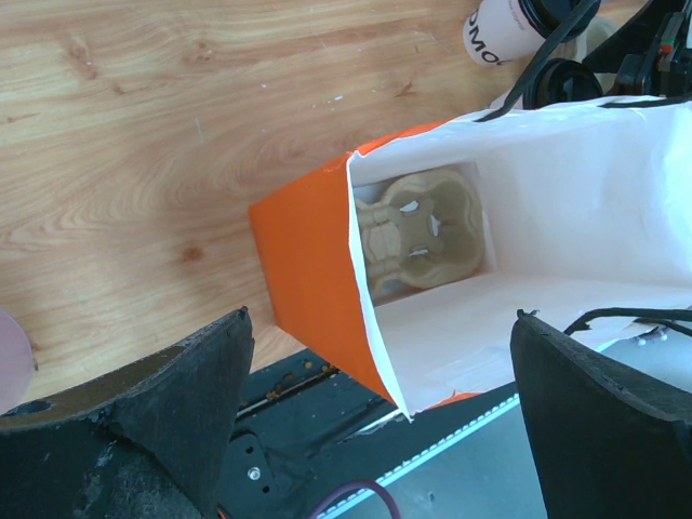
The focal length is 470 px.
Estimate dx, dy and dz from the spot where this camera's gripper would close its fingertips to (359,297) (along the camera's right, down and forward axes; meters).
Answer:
(-0.006, -0.004, 0.037)

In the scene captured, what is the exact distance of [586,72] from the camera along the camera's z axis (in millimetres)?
402

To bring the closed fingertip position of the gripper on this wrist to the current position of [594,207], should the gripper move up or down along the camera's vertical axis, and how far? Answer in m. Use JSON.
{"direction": "up", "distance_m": 0.056}

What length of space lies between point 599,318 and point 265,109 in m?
0.323

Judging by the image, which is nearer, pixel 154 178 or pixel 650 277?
pixel 650 277

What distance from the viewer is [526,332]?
0.129 m

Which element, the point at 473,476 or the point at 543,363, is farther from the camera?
the point at 473,476

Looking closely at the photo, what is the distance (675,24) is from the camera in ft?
0.912

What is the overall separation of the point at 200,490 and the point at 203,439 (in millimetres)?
11

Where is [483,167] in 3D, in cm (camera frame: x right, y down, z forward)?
(12.9, -8.6, 42.7)

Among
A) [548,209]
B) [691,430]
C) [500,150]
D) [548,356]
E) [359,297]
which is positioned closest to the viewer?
[691,430]

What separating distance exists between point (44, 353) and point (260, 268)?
0.173m

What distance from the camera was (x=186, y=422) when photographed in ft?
0.329

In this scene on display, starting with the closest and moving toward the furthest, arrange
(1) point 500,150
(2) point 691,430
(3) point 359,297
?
(2) point 691,430 → (3) point 359,297 → (1) point 500,150

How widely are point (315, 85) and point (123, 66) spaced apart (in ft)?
0.519

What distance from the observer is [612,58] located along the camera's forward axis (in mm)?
382

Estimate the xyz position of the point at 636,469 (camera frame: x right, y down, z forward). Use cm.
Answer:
(4.7, 3.4, 7.1)

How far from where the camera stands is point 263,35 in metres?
0.426

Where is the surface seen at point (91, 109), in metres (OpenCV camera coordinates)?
(-0.198, -0.117, 0.381)

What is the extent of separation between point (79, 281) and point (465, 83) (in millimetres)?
414

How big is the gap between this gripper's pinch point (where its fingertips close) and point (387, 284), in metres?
0.280

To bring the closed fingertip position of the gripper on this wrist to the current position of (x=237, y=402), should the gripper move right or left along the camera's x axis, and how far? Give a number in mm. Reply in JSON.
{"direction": "left", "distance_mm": 42}

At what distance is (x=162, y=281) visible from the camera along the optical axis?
398 mm

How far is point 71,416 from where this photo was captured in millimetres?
69

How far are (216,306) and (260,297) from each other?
3.7cm

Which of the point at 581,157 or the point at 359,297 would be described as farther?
the point at 581,157

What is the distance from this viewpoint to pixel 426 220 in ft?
1.454
